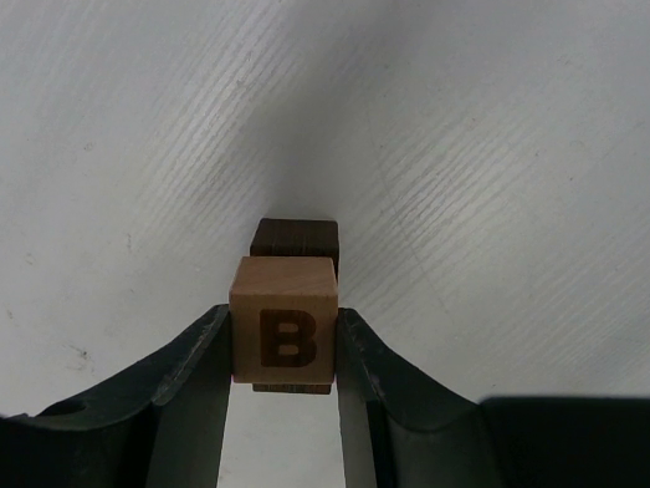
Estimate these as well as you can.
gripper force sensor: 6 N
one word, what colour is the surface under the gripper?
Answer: White
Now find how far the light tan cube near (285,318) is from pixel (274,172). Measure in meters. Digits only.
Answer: 0.07
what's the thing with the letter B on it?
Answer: It's a light wooden block with a dark B marked on its face.
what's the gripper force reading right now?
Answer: The gripper force sensor reads 6 N.
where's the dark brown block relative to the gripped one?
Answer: Underneath the gripped block
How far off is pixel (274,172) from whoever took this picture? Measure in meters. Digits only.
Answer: 0.18
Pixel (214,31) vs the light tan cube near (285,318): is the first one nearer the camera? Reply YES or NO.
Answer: NO
